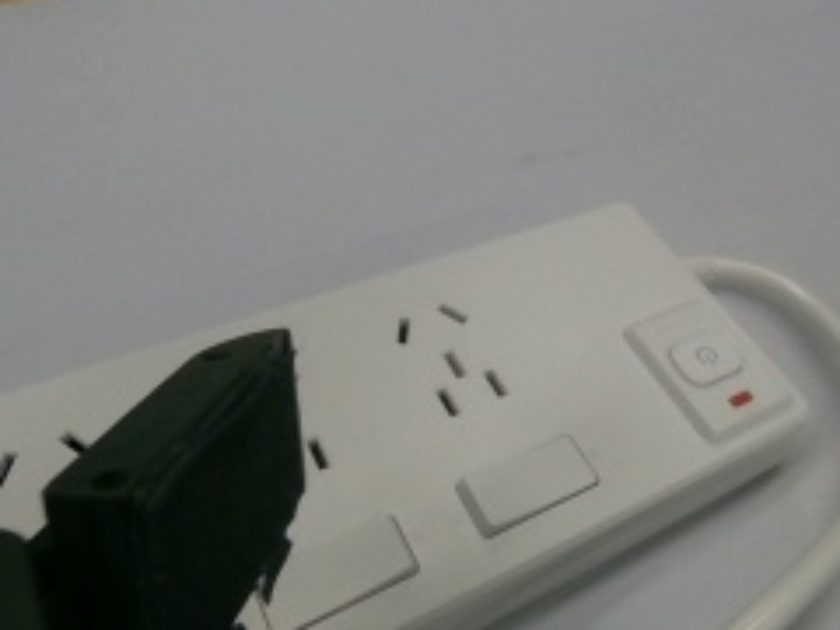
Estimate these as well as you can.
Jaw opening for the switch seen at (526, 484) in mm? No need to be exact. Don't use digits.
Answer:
twelve millimetres
